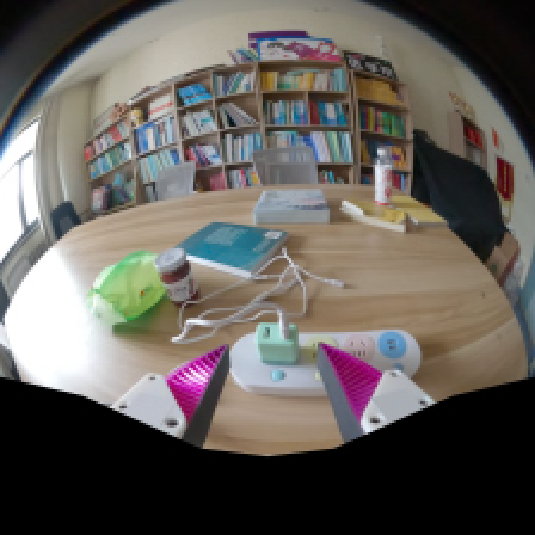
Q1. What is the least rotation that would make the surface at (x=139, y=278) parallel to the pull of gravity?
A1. 37 degrees

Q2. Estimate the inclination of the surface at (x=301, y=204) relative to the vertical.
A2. 88 degrees

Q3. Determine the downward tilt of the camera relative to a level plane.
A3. 36 degrees

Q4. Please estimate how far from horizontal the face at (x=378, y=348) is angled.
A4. 2 degrees

